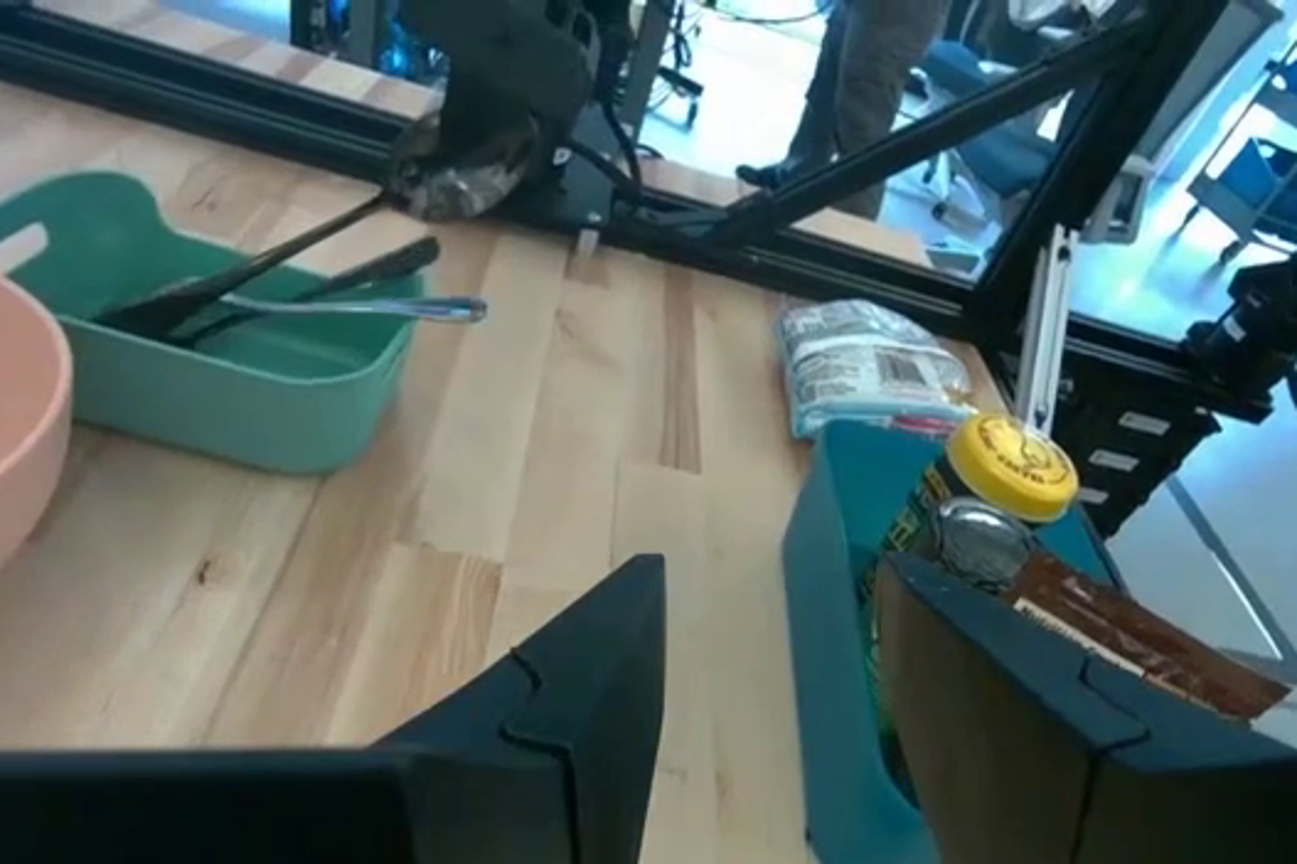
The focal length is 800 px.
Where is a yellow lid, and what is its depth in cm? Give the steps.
Position in the image: (1015, 468)
Edges: (958, 431), (1069, 505)
Size in pixels = sqrt((1069 - 958)^2 + (505 - 431)^2) = 133 px
True size ≈ 4.7 cm
Distance = focal length * true size / size in pixels = 800 * 4.7 / 133 = 28.3 cm
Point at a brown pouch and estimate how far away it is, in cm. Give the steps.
Position in the image: (1081, 606)
Edges: (1020, 574), (1262, 711)
Size in pixels = sqrt((1262 - 1020)^2 + (711 - 574)^2) = 278 px
True size ≈ 7.7 cm
Distance = focal length * true size / size in pixels = 800 * 7.7 / 278 = 22.2 cm
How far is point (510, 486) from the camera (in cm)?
35.9
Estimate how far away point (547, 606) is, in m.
0.317
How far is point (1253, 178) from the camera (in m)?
3.663
